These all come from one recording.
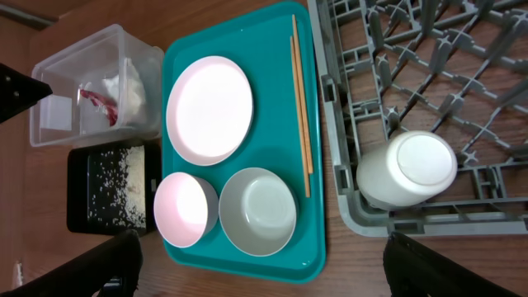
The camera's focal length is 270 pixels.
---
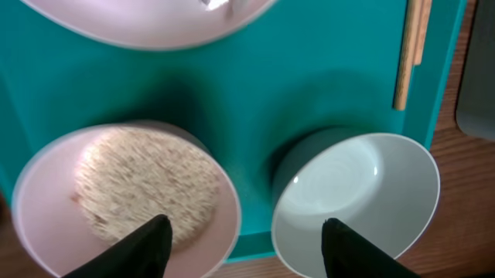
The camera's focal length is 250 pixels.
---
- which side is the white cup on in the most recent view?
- right
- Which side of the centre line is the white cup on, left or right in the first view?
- right
